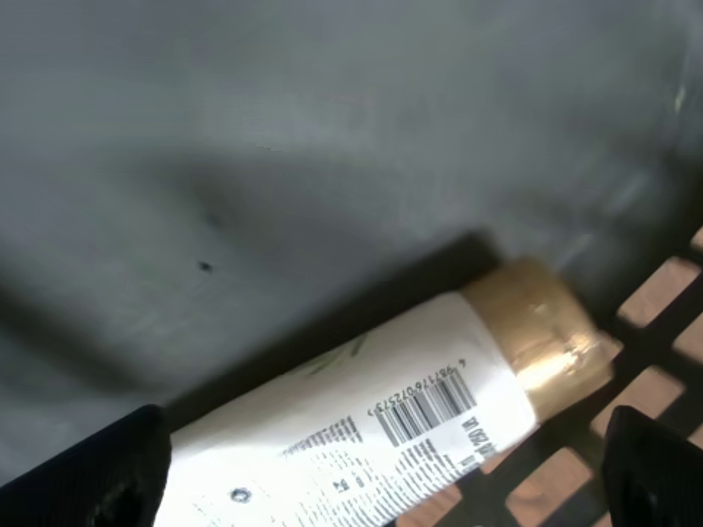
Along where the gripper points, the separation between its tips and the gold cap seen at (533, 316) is 0.039 metres.
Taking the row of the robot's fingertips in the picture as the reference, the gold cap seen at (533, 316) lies above it.
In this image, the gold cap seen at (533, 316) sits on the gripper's right.
